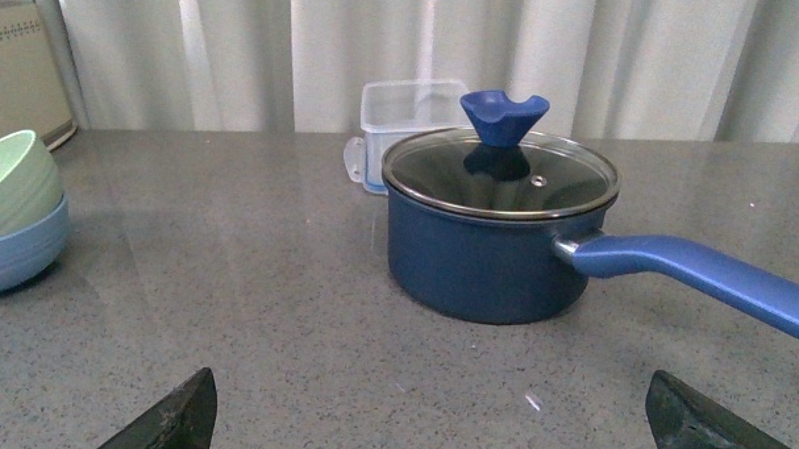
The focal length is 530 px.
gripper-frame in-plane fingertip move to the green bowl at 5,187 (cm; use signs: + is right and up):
[-26, -6]
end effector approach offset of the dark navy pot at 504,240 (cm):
21
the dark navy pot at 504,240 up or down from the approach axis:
down
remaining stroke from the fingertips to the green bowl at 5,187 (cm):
25
